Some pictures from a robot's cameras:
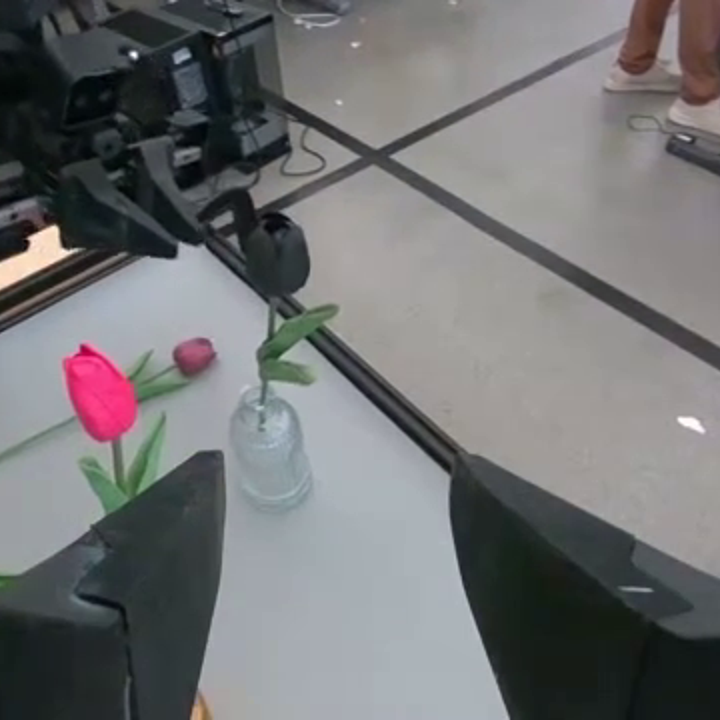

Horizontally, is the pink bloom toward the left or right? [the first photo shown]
left

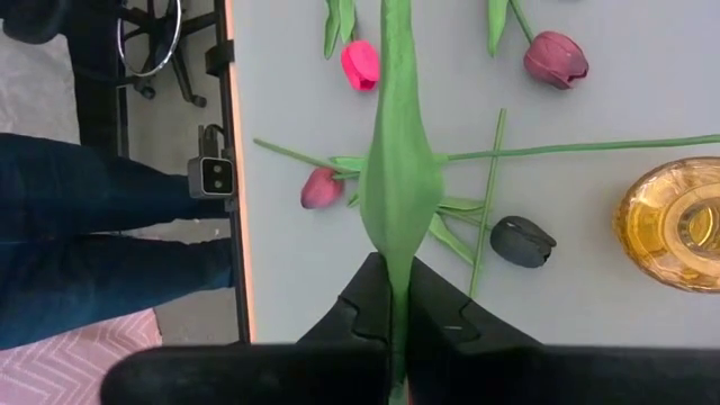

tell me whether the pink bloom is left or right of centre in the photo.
right

